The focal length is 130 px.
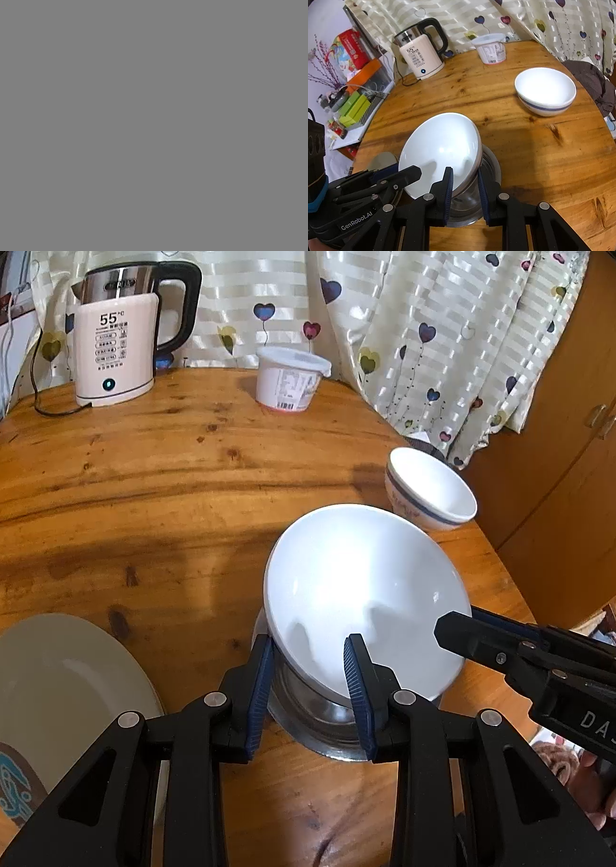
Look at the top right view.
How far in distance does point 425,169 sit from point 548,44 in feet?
2.48

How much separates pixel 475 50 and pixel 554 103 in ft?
1.60

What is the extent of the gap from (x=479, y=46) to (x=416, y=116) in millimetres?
290

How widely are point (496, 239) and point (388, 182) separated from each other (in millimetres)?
155

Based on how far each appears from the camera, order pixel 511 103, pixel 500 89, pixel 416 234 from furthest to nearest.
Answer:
pixel 500 89 > pixel 511 103 > pixel 416 234

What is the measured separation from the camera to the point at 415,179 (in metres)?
0.14

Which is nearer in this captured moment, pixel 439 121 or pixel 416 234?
pixel 416 234

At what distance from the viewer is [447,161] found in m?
0.18

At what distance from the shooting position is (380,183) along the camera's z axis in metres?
0.11

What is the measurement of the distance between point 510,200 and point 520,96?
0.569 feet

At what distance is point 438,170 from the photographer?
0.18 metres

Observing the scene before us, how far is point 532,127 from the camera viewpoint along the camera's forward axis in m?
0.22

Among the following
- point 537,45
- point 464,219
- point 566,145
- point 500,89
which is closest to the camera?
point 464,219

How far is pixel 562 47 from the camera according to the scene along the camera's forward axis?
0.46 metres

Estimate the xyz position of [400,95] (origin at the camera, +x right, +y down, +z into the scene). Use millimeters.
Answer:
(-276, -137, 543)

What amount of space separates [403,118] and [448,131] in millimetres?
281

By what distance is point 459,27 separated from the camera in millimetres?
526

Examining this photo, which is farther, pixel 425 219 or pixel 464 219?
pixel 464 219

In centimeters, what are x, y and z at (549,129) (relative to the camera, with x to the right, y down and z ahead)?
(15.3, 0.4, 20.1)

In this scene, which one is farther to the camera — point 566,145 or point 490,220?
point 566,145

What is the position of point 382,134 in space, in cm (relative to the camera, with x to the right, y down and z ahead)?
(-27.2, 2.7, 39.8)

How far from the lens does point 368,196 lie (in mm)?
82

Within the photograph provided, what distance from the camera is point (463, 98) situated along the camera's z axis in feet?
1.12
